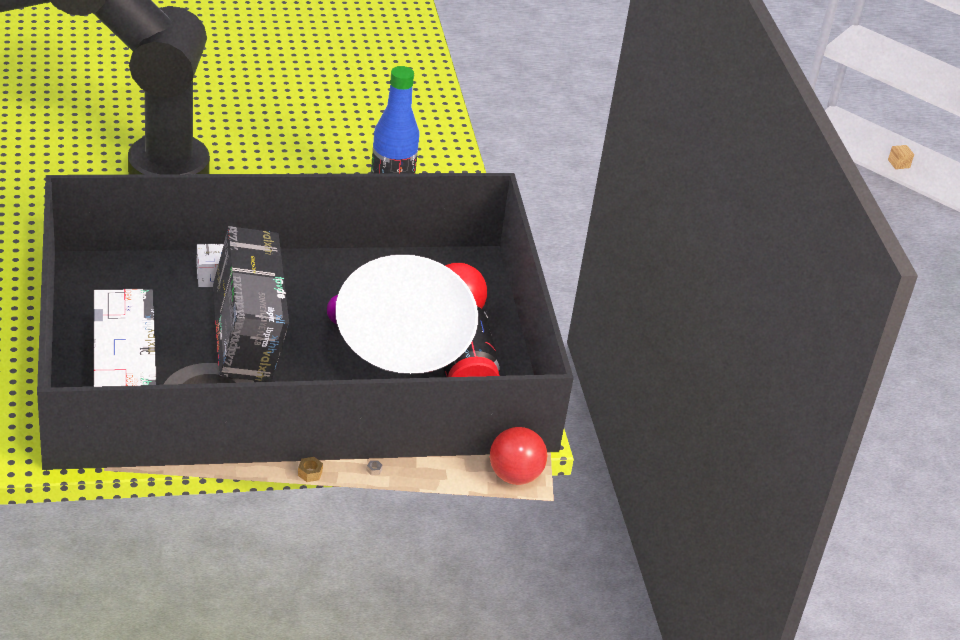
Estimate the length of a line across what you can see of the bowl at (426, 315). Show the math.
Real span ≈ 17.1 cm
Opposite edges: (336, 315), (477, 315)
Span in pixels = 477 - 336 = 141 px
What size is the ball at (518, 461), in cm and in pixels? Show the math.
Real span ≈ 6.5 cm
Opposite edges: (518, 427), (518, 484)
Span in pixels = 484 - 427 = 57 px
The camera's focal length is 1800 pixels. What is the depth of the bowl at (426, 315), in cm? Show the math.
Distance from the camera = focal length * real span / span in pixels = 1800 * 17.1 / 141 = 218.3 cm
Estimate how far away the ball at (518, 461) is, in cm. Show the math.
Distance from the camera = focal length * real span / span in pixels = 1800 * 6.5 / 57 = 205.3 cm
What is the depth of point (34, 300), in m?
2.255
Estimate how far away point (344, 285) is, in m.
2.179
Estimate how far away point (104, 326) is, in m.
2.124
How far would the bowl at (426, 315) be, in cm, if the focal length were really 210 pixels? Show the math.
Distance from the camera = focal length * real span / span in pixels = 210 * 17.1 / 141 = 25.5 cm
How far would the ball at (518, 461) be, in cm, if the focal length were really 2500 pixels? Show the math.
Distance from the camera = focal length * real span / span in pixels = 2500 * 6.5 / 57 = 285.1 cm
